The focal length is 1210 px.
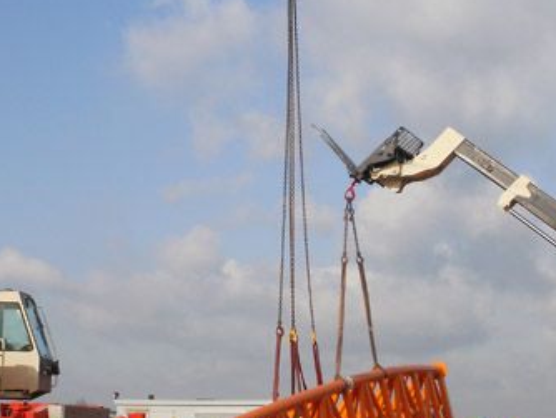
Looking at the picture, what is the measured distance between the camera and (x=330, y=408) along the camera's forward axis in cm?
1652

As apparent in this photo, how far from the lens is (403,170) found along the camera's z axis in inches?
781

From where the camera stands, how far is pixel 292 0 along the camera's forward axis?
18.4 meters

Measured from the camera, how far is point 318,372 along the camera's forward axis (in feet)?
57.6

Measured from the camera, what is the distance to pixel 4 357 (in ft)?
67.8

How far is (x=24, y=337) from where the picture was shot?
20794 millimetres

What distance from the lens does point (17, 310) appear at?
20771mm
